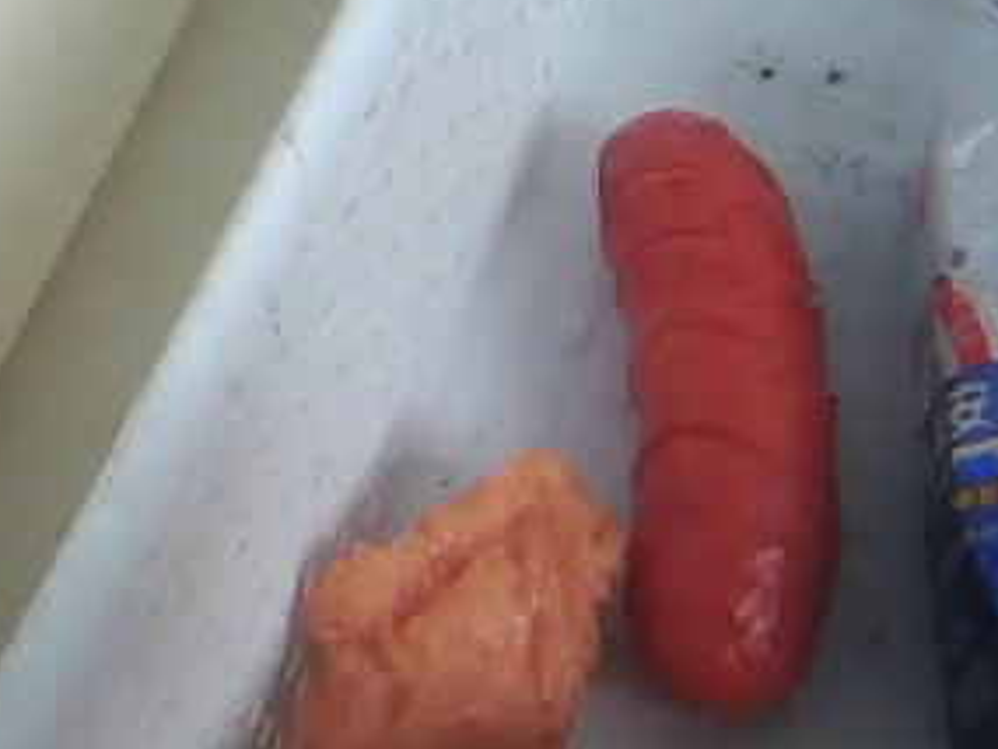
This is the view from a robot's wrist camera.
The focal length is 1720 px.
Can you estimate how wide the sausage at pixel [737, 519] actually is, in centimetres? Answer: approx. 3 cm
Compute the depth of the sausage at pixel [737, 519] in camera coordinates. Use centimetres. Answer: approx. 22 cm
